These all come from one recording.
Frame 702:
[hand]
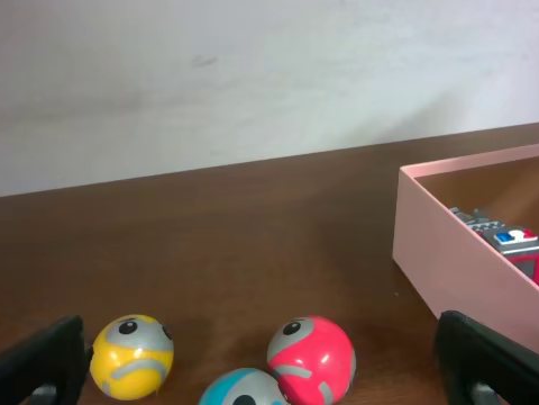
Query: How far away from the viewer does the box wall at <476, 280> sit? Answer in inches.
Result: 10
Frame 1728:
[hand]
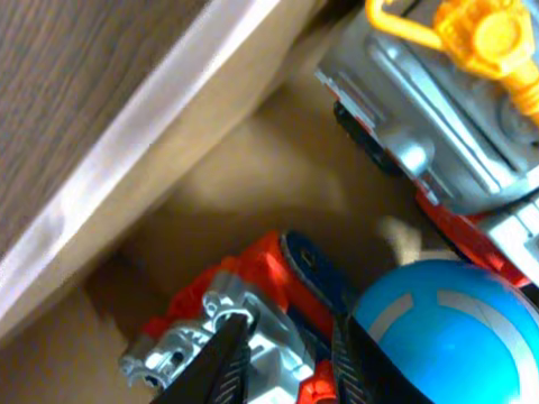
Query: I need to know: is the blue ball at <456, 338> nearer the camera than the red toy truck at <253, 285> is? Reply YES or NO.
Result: YES
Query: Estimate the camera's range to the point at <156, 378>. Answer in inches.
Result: 5
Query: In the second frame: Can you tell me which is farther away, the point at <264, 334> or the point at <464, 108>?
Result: point at <264, 334>
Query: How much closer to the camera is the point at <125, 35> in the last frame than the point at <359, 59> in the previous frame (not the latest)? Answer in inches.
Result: 17
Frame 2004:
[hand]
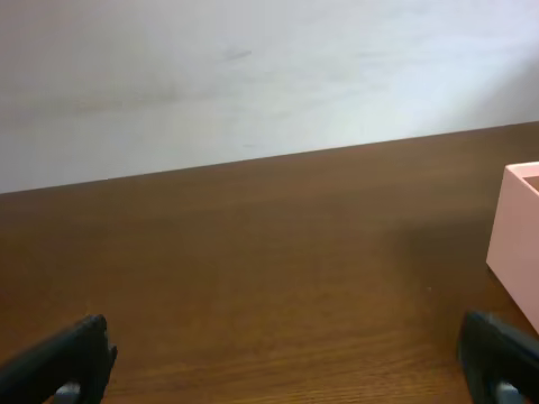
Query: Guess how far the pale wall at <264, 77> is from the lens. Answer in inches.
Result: 22
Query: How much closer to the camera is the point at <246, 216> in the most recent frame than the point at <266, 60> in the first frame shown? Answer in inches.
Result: 3
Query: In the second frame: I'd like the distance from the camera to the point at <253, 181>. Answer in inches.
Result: 6
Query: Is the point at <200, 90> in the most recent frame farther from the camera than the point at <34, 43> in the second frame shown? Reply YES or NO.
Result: YES
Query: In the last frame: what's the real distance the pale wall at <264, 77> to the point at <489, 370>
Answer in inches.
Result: 21
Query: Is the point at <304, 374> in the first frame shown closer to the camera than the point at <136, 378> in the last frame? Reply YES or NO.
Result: YES
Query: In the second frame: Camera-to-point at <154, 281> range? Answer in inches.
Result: 7
